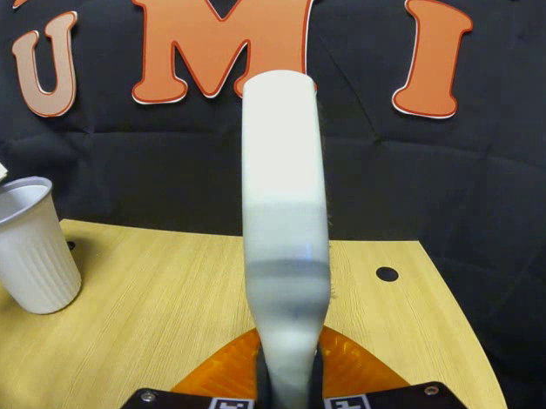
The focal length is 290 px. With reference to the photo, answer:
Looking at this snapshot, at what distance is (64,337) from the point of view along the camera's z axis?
29.1 cm

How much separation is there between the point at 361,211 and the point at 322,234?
0.506m

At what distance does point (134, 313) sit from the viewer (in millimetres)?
375

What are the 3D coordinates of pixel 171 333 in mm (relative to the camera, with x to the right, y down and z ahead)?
(-150, 214, 348)

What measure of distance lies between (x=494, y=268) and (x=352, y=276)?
425 millimetres

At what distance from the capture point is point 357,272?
505 mm

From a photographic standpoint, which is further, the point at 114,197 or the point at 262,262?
the point at 114,197

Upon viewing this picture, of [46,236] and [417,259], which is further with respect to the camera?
[417,259]

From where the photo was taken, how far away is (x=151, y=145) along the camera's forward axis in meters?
0.539

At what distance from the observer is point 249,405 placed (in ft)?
0.228

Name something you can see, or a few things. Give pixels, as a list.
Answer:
- bin (21, 247)

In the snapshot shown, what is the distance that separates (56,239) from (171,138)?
1.047 feet

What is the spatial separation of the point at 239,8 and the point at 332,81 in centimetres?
24.4

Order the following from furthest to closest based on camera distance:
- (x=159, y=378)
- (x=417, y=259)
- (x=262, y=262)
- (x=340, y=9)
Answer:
(x=417, y=259), (x=340, y=9), (x=159, y=378), (x=262, y=262)

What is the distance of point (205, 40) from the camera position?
43.0cm

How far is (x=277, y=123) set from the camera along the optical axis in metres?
0.120

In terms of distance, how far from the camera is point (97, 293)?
15.87 inches

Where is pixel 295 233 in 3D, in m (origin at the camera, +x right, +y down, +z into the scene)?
(0.009, 0.013, 0.111)
